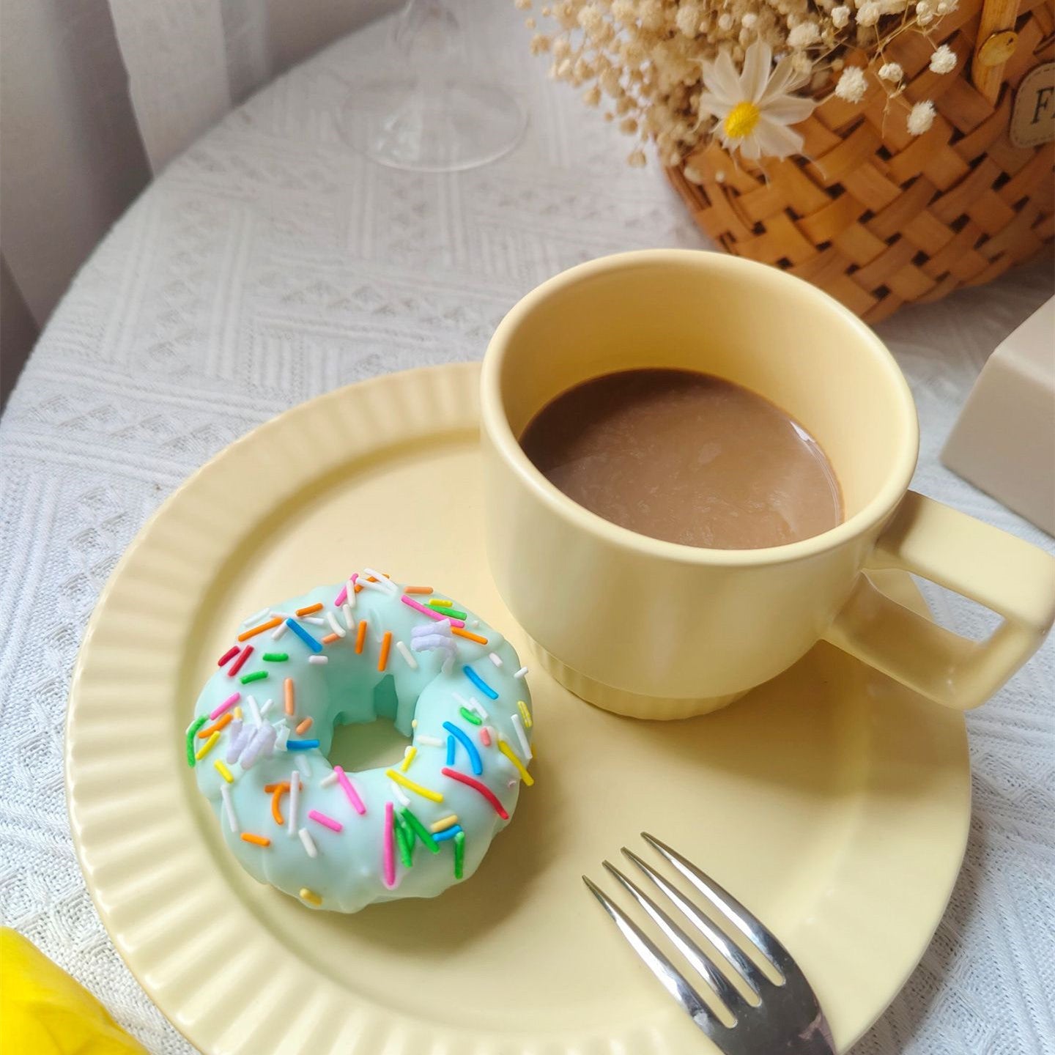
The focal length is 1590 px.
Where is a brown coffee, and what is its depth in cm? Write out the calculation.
Pixel: (685, 461)
Endpoints: (530, 423), (839, 499)
Size in pixels = √((839 − 530)² + (499 − 423)²) = 318 px
Real size ≈ 7.9 cm
Depth = focal length × real size ÷ size in pixels = 1590 × 7.9 ÷ 318 = 39.5 cm
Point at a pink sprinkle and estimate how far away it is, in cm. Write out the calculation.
Pixel: (388, 848)
Endpoints: (387, 802), (390, 889)
Size in pixels = √((390 − 387)² + (889 − 802)²) = 87 px
Real size ≈ 1.8 cm
Depth = focal length × real size ÷ size in pixels = 1590 × 1.8 ÷ 87 = 32.9 cm
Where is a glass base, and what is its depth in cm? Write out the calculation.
Pixel: (431, 124)
Endpoints: (341, 124), (527, 124)
Size in pixels = 527 − 341 = 186 px
Real size ≈ 6.4 cm
Depth = focal length × real size ÷ size in pixels = 1590 × 6.4 ÷ 186 = 54.7 cm
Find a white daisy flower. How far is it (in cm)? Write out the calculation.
Pixel: (755, 103)
Endpoints: (721, 53), (790, 153)
Size in pixels = √((790 − 721)² + (153 − 53)²) = 121 px
Real size ≈ 3.2 cm
Depth = focal length × real size ÷ size in pixels = 1590 × 3.2 ÷ 121 = 42.0 cm
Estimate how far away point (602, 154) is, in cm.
54.6
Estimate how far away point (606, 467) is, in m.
0.388
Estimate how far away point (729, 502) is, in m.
0.379
